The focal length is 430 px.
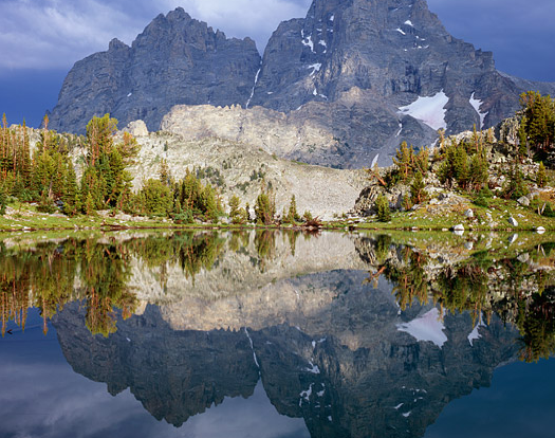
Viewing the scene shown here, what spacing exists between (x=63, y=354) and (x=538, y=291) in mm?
20982

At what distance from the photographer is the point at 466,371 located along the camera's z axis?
11.4m

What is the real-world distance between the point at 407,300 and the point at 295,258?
24.4 metres

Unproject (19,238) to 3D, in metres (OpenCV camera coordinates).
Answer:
(-35.09, 2.73, 59.38)

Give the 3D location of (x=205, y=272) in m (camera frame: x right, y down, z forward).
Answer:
(-5.23, 3.95, 31.42)

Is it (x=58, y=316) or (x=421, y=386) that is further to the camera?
(x=58, y=316)

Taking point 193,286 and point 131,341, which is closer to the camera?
point 131,341

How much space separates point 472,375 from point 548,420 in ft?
8.64

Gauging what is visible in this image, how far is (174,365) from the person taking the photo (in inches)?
479

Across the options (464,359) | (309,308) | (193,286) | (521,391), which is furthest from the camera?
(193,286)

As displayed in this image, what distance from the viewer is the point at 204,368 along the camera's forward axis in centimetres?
1217

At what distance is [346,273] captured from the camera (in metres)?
32.3

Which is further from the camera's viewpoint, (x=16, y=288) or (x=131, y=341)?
(x=16, y=288)

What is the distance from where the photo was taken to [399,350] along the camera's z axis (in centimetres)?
1355

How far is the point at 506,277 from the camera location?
2577 centimetres

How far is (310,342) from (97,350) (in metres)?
6.72

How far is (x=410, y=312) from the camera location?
717 inches

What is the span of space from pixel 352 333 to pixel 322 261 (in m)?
25.7

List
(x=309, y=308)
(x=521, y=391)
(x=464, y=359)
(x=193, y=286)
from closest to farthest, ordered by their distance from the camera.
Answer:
(x=521, y=391)
(x=464, y=359)
(x=309, y=308)
(x=193, y=286)

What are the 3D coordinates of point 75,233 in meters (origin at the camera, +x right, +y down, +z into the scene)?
(-36.43, 2.66, 78.41)

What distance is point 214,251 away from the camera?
50512mm

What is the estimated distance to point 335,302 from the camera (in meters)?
22.0

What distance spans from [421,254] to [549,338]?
3118cm
